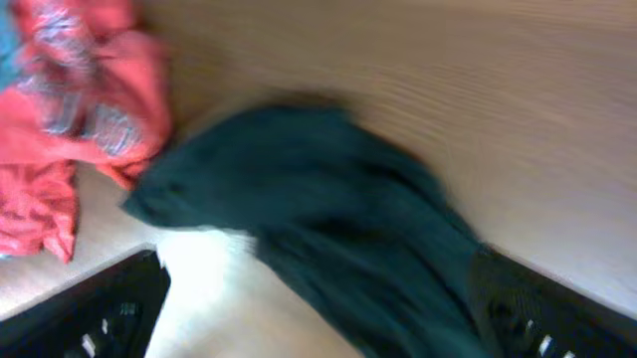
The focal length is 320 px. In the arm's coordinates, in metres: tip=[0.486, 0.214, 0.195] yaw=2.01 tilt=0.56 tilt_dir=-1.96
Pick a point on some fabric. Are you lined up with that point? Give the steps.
Fabric: pixel (286, 175)
Where the gripper would land: (406, 213)
Gap right in the picture ~ -0.100 m
Gap up in the picture ~ 0.032 m
Picture right, in the arm's axes = (cos(yaw), sin(yaw)) = (cos(2.01), sin(2.01)) = (-0.425, 0.905)
Picture up, in the arm's axes = (-sin(yaw), cos(yaw)) = (-0.905, -0.425)
Move = gap right * picture right + gap up * picture up = -0.100 * (-0.425, 0.905) + 0.032 * (-0.905, -0.425) = (0.014, -0.104) m
Goal = tip + move = (0.486, 0.214) + (0.014, -0.104) = (0.500, 0.110) m
Distance to move = sqrt(0.014**2 + (-0.104)**2) = 0.105 m
Lined up (within 0.02 m)? 0.105 >= 0.02, so no
